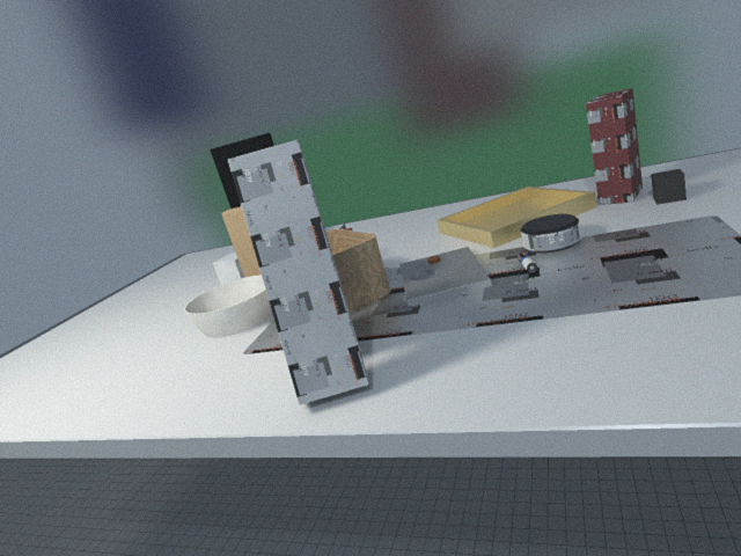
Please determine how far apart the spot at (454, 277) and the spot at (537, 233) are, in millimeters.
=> 141
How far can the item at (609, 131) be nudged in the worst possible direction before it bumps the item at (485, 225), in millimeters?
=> 9
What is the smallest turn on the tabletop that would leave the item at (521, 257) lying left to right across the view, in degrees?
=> 90
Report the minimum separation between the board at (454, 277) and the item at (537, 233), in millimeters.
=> 76
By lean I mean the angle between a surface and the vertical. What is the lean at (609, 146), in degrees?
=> 0
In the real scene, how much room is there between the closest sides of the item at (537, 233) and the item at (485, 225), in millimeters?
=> 33
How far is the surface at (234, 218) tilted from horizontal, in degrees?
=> 89
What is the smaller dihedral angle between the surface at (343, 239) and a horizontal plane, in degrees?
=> 89
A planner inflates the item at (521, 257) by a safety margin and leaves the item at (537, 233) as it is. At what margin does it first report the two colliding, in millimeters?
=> 25
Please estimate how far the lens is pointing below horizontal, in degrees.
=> 18
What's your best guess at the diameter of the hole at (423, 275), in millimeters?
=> 40
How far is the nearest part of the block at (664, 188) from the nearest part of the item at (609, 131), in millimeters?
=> 28
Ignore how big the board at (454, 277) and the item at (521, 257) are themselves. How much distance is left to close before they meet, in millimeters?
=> 53
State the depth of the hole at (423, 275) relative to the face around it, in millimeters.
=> 7
